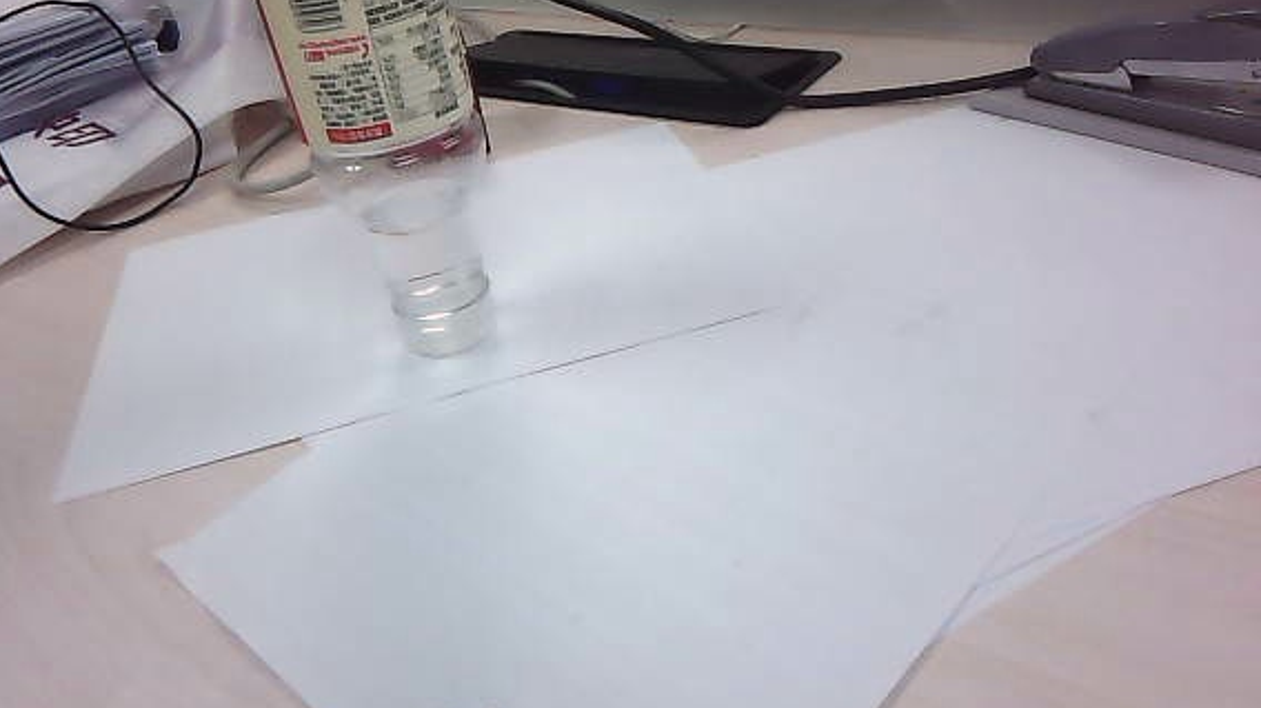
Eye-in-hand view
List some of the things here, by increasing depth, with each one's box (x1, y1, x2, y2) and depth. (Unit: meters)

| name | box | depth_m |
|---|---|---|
| white paper sheet | [715, 109, 1261, 577] | 0.378 |
| gray stapler | [1026, 7, 1261, 151] | 0.443 |
| white paper sheet | [58, 127, 775, 499] | 0.445 |
| black electronic device | [468, 31, 841, 127] | 0.598 |

